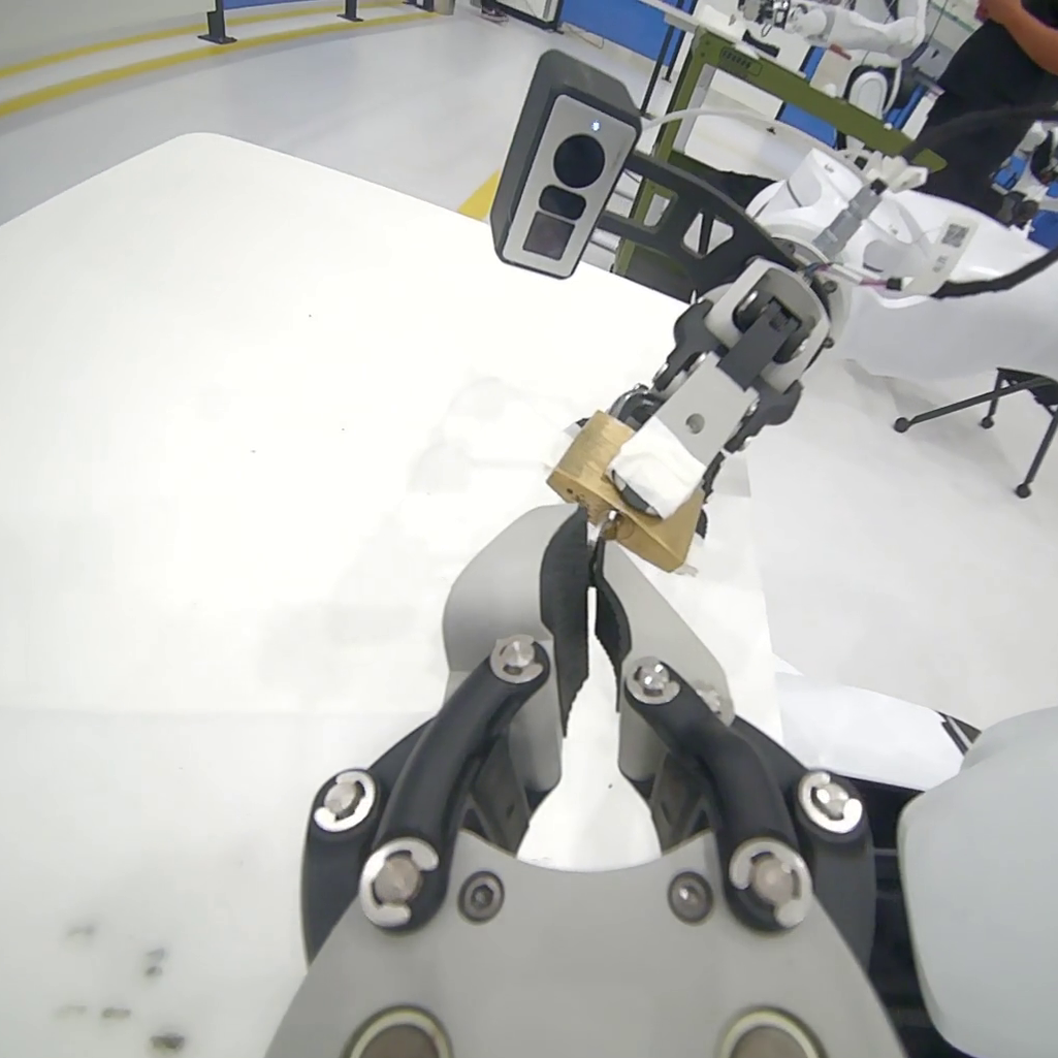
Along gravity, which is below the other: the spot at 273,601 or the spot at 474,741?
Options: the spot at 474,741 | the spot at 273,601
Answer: the spot at 273,601
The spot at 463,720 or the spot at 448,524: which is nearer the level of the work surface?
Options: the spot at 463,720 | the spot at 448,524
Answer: the spot at 448,524
